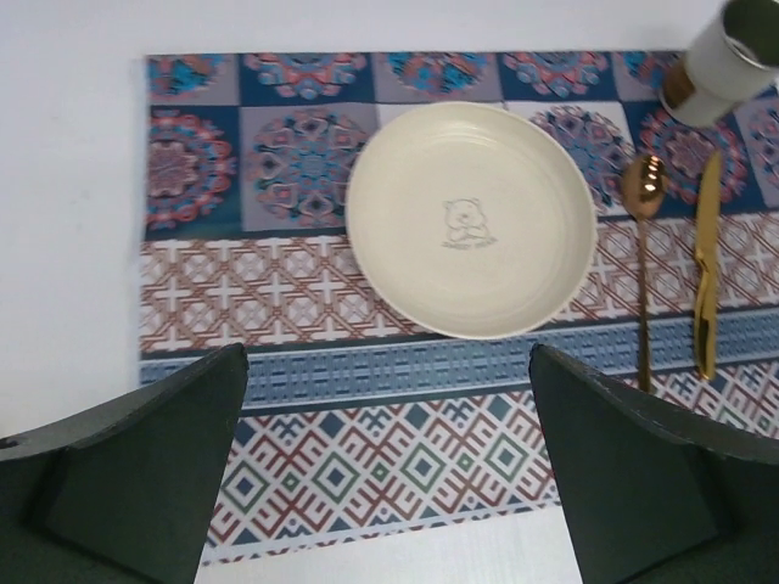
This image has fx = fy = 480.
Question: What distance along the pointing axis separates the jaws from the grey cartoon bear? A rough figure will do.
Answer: 215mm

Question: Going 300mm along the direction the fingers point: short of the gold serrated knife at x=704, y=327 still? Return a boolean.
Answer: False

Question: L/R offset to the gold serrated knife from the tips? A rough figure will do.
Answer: Right by 259mm

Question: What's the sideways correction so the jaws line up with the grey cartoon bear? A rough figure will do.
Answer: Right by 62mm

